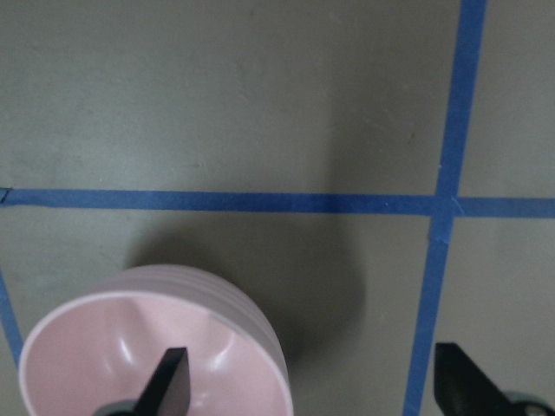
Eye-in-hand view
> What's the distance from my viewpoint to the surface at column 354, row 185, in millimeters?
185
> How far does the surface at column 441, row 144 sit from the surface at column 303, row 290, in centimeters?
9.8
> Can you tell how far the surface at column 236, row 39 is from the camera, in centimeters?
16.5
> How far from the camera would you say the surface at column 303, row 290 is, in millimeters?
209
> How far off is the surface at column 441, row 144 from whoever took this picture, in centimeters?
17.5
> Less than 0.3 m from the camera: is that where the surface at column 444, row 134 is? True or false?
true
